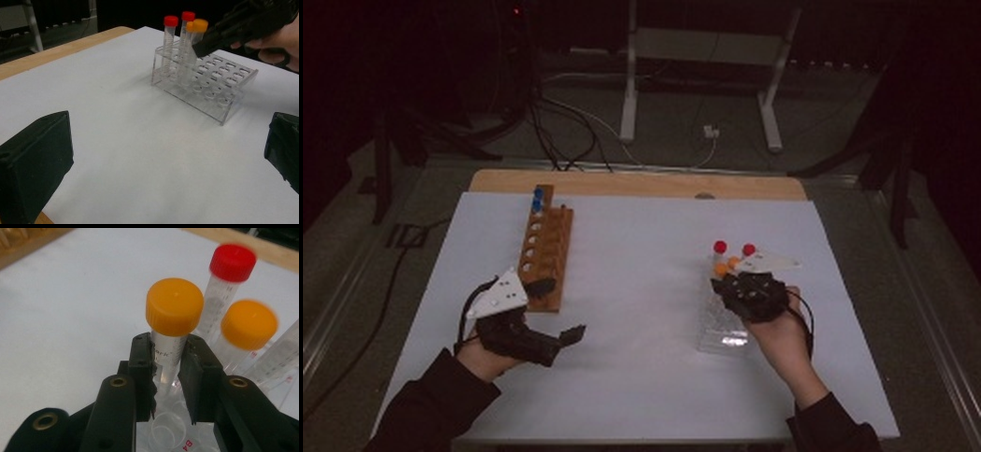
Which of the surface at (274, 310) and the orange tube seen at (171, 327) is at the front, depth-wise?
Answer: orange tube seen at (171, 327)
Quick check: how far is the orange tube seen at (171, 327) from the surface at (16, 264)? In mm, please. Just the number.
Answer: 311
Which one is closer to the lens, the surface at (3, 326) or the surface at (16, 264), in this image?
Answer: surface at (3, 326)
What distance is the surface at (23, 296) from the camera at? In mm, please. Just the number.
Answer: 248
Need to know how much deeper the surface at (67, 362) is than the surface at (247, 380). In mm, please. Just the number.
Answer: 128
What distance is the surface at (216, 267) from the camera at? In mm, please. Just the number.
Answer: 103
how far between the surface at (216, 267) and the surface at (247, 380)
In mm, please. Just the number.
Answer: 59
